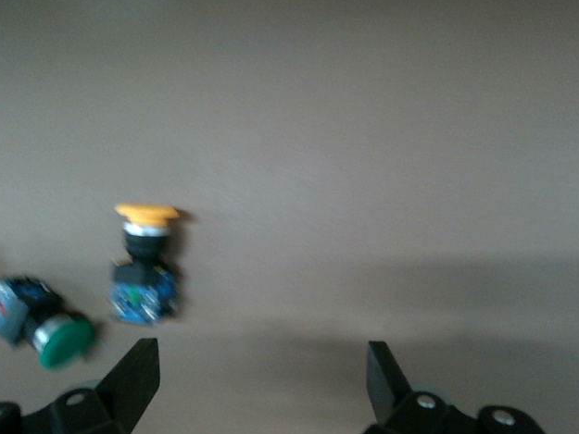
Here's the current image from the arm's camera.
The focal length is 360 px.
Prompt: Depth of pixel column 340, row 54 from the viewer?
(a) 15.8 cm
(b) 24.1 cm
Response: (b) 24.1 cm

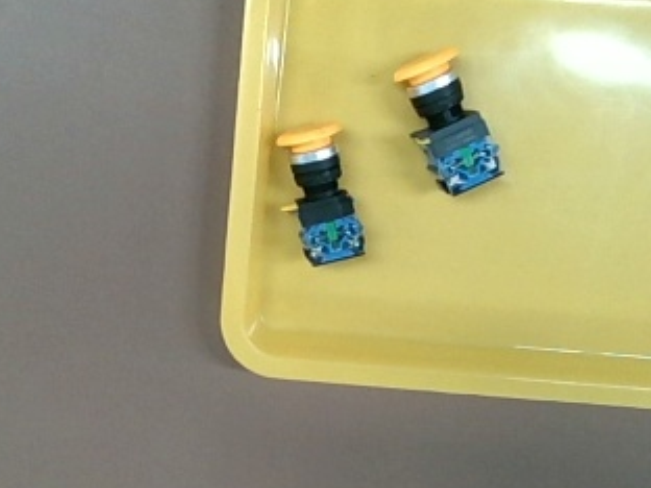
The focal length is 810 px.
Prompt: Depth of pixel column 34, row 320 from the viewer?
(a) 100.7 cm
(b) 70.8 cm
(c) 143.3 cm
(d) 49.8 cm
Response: (d) 49.8 cm

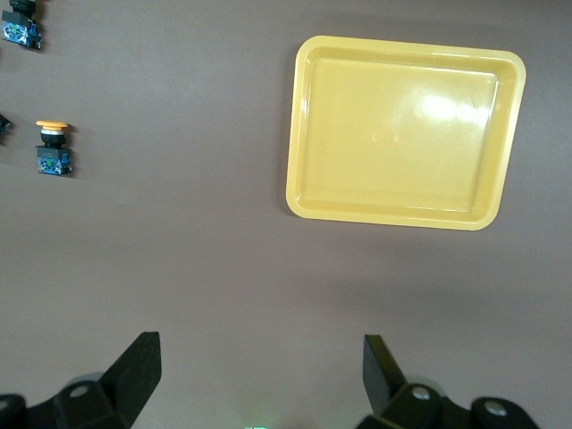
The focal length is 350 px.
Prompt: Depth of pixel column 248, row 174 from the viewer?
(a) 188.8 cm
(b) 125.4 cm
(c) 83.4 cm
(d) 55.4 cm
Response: (d) 55.4 cm

